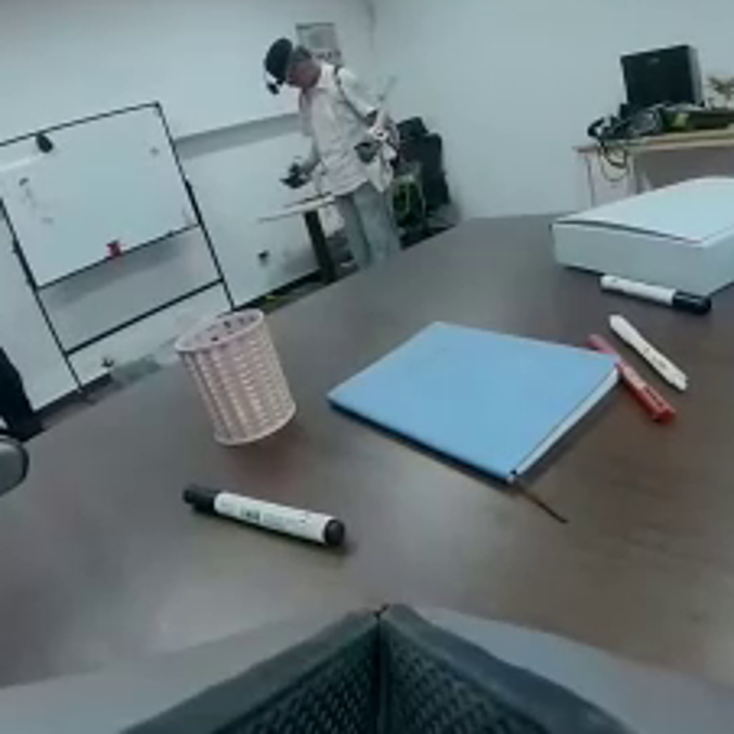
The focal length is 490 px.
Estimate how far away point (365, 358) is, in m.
0.545
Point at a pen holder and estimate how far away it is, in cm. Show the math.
Position in the image: (232, 358)
Edges: (203, 395), (277, 361)
Apparent size = √((277 - 203)² + (395 - 361)²) = 81 px
Actual size ≈ 7.2 cm
Depth = focal length · actual size / apparent size = 490 · 7.2 / 81 = 43.6 cm
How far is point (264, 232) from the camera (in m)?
3.829
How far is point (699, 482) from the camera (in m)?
0.259
